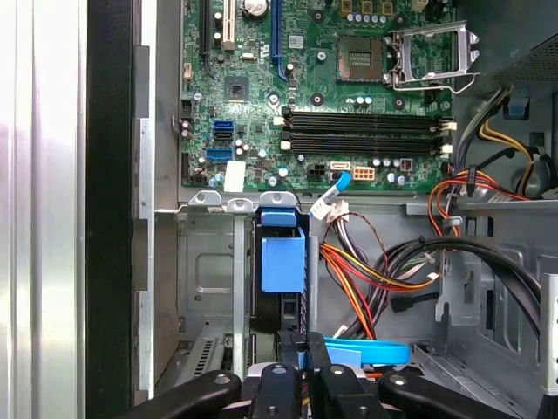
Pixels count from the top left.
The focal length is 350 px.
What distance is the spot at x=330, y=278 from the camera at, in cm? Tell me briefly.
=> 32.0 cm from the camera.
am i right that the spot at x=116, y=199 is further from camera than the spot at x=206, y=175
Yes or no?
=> no
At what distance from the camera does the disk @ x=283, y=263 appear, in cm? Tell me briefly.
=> The camera is 16.5 cm from the disk @ x=283, y=263.
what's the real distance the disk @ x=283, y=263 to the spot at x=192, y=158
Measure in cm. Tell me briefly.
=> Straight line: 16.9 cm.
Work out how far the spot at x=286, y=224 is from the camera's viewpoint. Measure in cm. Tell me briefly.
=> It's 16.1 cm away.
